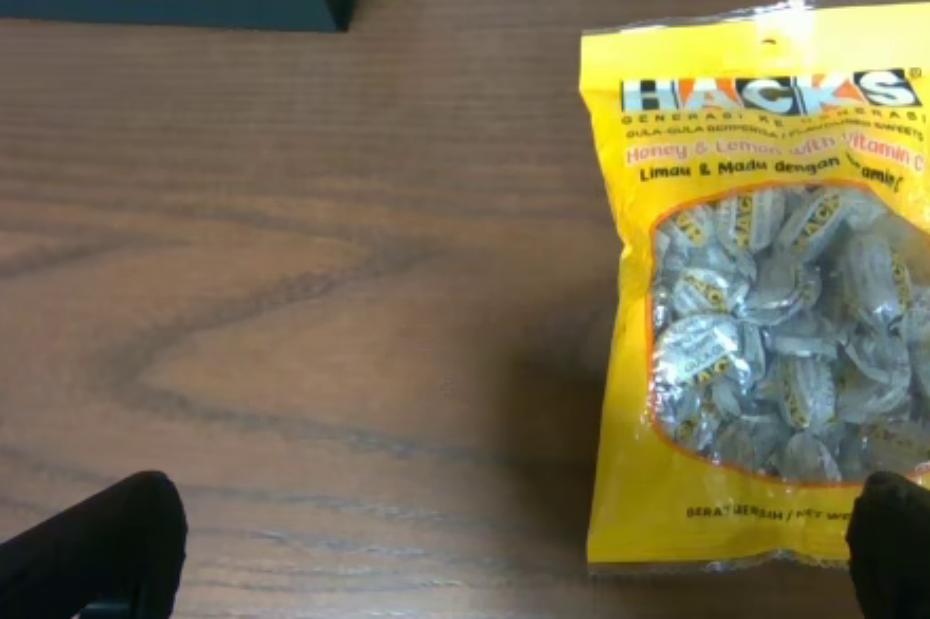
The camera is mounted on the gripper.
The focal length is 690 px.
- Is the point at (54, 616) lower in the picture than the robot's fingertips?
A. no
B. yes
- B. yes
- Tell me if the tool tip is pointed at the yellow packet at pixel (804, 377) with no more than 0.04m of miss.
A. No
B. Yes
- A. No
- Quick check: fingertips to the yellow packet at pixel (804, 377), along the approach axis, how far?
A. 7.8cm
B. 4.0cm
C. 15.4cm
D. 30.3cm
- A. 7.8cm
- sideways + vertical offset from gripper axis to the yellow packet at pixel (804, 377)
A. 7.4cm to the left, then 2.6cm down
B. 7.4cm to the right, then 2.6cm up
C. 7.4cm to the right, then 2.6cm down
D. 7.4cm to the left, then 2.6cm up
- C. 7.4cm to the right, then 2.6cm down
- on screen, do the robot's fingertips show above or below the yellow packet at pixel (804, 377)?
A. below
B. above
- A. below
